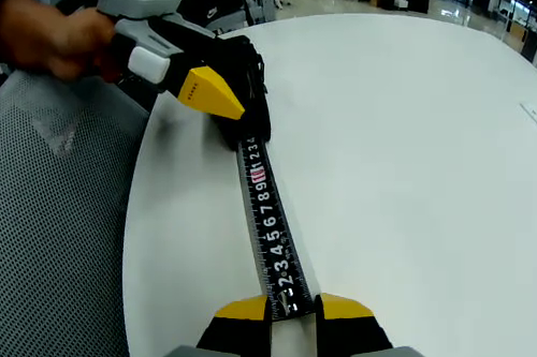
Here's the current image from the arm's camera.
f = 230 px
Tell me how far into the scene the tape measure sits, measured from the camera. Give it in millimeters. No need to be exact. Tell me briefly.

127 mm, roughly.

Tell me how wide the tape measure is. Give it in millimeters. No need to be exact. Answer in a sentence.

I'd say 24 mm.

